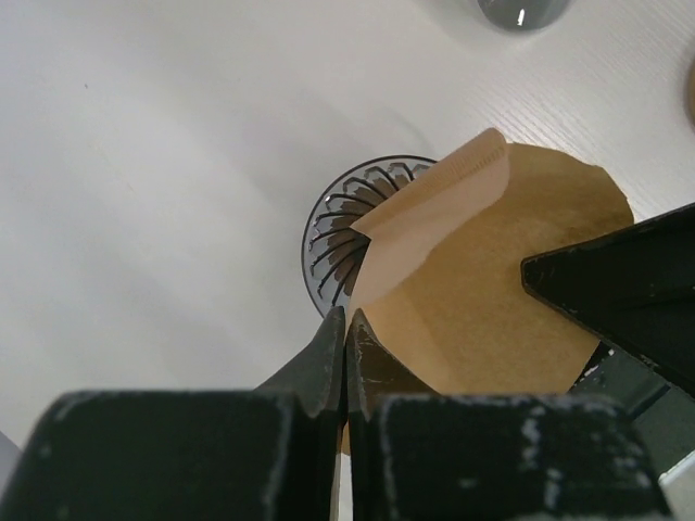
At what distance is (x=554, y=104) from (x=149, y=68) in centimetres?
37.2

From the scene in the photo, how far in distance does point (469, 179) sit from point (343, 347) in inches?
2.87

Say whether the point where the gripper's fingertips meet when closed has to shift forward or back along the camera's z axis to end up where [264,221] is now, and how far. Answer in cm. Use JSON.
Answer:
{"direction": "forward", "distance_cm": 24.9}

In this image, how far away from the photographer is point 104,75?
1.312ft

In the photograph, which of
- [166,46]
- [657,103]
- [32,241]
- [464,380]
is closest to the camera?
[464,380]

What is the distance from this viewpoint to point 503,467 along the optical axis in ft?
0.095

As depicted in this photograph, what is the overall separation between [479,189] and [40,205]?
44.9 centimetres

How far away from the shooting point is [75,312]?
0.424m

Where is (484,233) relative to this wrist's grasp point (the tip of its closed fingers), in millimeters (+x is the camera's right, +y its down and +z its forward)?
(52, -26, 3)

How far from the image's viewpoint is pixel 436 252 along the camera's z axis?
0.156 metres

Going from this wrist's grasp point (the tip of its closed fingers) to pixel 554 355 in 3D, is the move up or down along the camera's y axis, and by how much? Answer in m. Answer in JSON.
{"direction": "down", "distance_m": 0.018}

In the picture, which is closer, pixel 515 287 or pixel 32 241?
pixel 515 287

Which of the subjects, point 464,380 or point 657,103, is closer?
point 464,380

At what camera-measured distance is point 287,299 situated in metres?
0.403

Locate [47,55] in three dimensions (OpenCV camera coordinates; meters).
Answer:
(-0.290, -0.193, 0.404)

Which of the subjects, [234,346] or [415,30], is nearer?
[415,30]

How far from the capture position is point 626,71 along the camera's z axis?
35.7cm

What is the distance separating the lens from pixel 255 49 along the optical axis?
0.384 metres

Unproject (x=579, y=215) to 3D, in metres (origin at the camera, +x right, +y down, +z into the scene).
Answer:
(0.081, -0.014, 0.146)

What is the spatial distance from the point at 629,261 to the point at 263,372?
0.349m

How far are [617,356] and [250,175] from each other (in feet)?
1.244

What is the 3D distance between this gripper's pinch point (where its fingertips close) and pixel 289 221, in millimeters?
257

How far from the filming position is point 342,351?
0.100 m

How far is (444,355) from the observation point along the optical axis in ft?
0.512

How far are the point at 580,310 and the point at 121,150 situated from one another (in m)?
0.417

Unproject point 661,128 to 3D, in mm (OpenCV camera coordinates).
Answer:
(272, -110, 359)

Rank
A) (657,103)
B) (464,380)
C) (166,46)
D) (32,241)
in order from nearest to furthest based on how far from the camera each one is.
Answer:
(464,380) → (657,103) → (166,46) → (32,241)
